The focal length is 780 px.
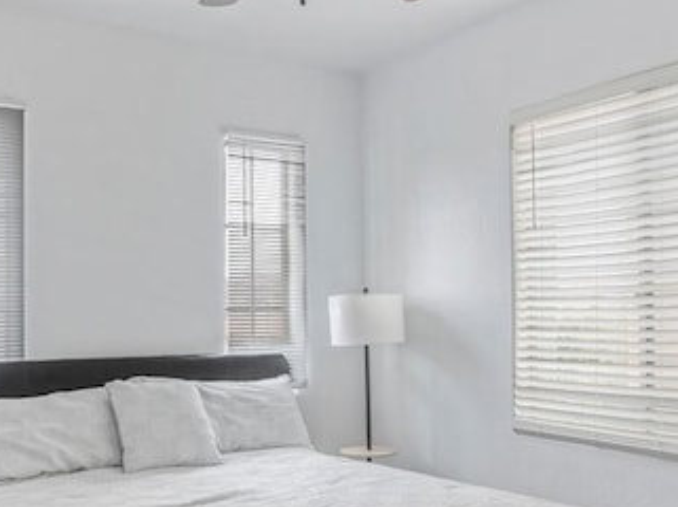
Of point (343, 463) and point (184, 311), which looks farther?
point (184, 311)

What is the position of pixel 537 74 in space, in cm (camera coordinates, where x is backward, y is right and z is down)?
(-378, 92, -82)

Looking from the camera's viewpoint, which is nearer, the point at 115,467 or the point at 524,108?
the point at 115,467

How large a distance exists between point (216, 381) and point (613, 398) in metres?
1.89

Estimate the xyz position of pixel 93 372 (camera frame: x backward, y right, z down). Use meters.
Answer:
(-3.60, -1.15, 0.56)

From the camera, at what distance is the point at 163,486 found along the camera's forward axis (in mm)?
2827

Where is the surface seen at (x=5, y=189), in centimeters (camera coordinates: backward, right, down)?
(-361, -155, -29)

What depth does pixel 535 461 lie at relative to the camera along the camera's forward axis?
366 centimetres

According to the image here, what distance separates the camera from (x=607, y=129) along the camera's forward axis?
3468 mm

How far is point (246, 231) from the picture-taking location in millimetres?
4354

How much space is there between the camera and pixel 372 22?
13.1ft

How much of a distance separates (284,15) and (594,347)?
6.95ft

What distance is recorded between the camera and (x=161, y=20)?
3.88 metres

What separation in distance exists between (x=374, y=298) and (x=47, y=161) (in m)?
1.78

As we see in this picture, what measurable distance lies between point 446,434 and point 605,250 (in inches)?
52.3

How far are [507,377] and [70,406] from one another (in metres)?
2.05

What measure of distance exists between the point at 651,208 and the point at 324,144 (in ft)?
6.64

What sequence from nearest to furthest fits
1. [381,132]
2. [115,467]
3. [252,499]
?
[252,499]
[115,467]
[381,132]

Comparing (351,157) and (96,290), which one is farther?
(351,157)

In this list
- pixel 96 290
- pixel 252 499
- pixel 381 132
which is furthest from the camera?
pixel 381 132

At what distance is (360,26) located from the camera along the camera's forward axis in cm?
405

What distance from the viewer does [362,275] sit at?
476 cm

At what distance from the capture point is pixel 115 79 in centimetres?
395
